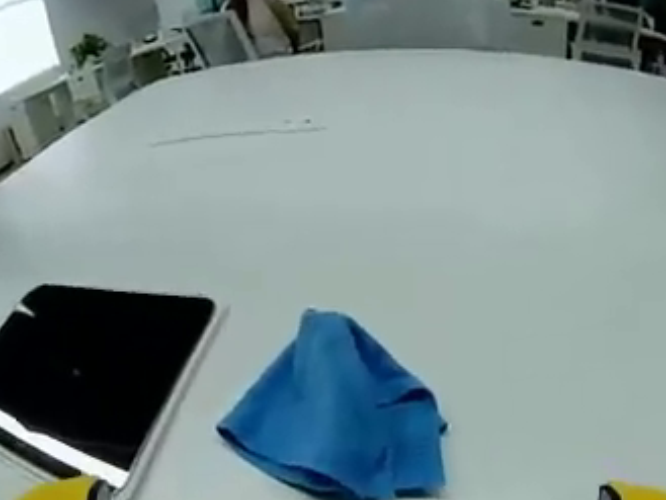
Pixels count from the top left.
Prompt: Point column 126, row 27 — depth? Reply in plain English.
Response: The image puts point column 126, row 27 at a depth of 175.7 in.

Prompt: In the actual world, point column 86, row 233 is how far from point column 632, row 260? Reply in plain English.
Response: The estimated distance from point column 632, row 260 to point column 86, row 233 is 20.3 in.

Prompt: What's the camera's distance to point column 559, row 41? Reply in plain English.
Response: Along the camera's viewing axis, point column 559, row 41 is 99.8 in out.

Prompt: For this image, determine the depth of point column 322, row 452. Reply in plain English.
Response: The distance between the lens and point column 322, row 452 is 6.4 in.

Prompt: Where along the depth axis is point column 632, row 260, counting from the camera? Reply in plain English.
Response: From the lens, point column 632, row 260 is about 10.8 in away.

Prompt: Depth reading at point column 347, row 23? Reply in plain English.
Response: The z-distance from the camera to point column 347, row 23 is 94.4 in.

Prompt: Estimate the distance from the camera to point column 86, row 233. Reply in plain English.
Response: From the lens, point column 86, row 233 is about 15.9 in away.

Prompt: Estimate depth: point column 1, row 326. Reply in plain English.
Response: From the lens, point column 1, row 326 is about 11.6 in away.

